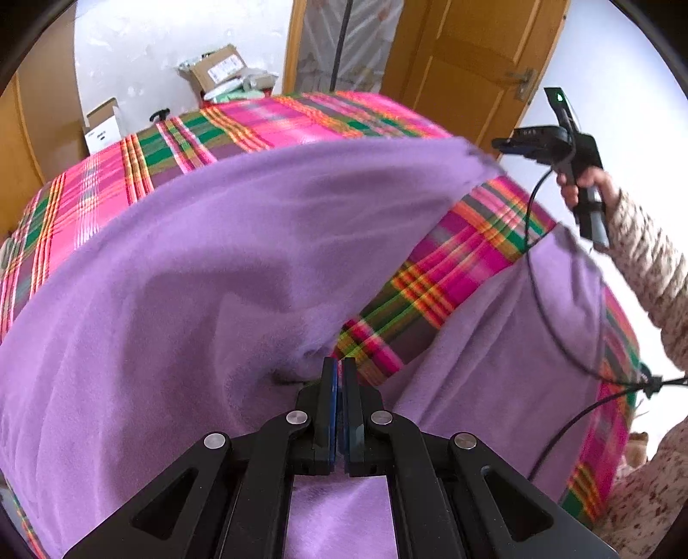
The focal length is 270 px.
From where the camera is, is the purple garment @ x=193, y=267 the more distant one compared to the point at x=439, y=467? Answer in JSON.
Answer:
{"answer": true}
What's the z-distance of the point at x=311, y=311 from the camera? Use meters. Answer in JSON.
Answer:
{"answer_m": 0.150}
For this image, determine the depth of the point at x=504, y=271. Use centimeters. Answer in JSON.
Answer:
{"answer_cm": 20.8}
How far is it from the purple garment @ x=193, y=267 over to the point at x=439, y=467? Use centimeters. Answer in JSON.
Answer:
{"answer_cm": 16.6}
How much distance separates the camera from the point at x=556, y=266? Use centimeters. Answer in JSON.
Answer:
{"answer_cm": 23.5}
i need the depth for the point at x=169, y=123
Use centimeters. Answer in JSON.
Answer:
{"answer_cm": 28.5}
